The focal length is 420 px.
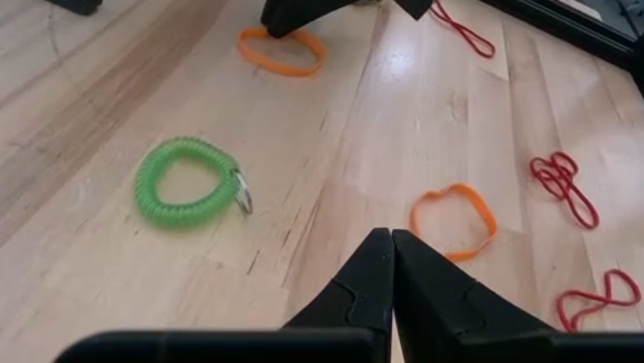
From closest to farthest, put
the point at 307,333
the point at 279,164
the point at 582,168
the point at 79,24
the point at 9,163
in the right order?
the point at 307,333
the point at 9,163
the point at 279,164
the point at 79,24
the point at 582,168

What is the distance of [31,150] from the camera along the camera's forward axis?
0.20m

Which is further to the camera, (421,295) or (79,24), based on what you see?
(79,24)

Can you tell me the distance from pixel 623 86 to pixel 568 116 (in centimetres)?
16.8

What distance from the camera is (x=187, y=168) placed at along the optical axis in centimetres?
22.1

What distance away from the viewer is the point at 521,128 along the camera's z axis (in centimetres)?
34.6

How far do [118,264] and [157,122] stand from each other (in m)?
0.09

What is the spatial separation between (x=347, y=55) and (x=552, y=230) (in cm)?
20.0

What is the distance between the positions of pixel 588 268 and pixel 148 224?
0.26 m

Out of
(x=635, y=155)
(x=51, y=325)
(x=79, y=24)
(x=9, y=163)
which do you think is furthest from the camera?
(x=635, y=155)

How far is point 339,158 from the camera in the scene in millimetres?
259

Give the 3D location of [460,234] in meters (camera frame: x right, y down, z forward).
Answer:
(0.083, 0.032, 0.248)

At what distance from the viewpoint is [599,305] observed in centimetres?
24.4

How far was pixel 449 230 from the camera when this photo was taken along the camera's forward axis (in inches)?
9.74

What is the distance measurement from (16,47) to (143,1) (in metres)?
0.09

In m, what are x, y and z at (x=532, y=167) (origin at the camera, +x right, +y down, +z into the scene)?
(0.162, -0.011, 0.311)

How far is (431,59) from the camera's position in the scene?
371 millimetres

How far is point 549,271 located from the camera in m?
0.25

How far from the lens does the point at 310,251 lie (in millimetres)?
211

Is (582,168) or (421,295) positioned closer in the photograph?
(421,295)

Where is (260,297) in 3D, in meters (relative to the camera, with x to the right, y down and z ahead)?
(-0.027, 0.051, 0.189)

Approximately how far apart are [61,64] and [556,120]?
38.4 centimetres

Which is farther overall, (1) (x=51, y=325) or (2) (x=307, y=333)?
(1) (x=51, y=325)
